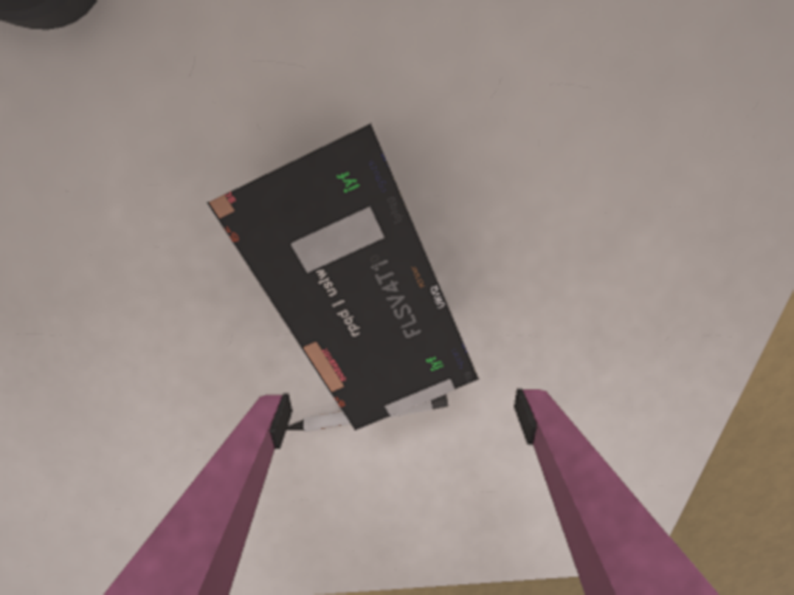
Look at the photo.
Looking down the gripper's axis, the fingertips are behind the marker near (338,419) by 0.13 m.
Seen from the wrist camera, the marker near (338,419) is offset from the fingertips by 0.05 m left.
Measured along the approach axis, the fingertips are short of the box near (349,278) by 0.08 m.
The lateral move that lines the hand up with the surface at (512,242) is 0.08 m right.
